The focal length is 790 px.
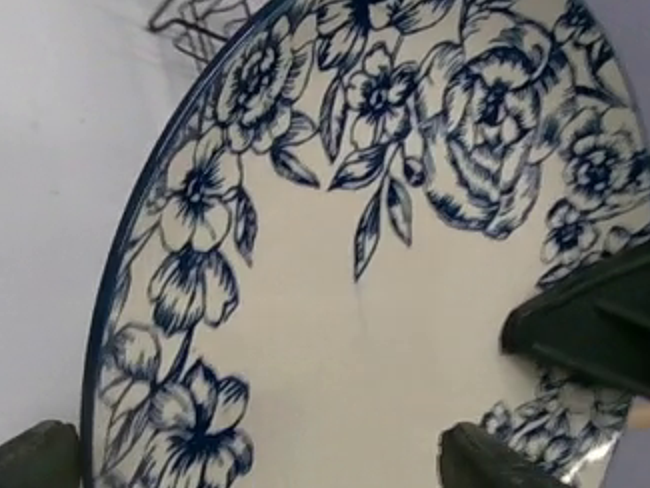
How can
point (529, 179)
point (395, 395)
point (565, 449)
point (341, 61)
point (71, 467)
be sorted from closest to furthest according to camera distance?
point (71, 467) < point (341, 61) < point (395, 395) < point (529, 179) < point (565, 449)

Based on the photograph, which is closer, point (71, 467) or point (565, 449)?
point (71, 467)

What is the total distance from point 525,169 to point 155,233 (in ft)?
0.438

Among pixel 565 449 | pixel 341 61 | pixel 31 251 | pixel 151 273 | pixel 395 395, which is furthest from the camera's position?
pixel 31 251

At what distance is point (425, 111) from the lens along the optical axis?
218 mm

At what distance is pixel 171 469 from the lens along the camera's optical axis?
0.565 feet

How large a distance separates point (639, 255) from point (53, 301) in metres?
0.339

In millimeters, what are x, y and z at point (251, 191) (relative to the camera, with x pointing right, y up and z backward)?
(-17, 12, -182)

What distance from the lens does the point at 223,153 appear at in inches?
6.75

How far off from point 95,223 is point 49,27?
160 millimetres

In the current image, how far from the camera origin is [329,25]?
0.184m

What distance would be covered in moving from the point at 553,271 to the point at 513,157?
0.045 m

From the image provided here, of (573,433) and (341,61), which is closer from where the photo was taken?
(341,61)

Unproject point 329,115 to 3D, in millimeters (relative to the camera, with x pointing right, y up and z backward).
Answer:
(1, 31, -195)

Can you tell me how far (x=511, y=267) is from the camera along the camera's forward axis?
25.5 centimetres

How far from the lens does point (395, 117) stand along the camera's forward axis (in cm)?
21.2

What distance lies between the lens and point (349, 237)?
0.211 m

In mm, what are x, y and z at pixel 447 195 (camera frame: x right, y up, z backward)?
(35, 14, -233)

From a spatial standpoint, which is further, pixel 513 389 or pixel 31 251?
pixel 31 251

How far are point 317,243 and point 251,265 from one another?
2.3cm

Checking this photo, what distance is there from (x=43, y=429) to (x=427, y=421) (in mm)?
137

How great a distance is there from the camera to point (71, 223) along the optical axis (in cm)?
51.2

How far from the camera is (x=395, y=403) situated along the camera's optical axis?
230mm
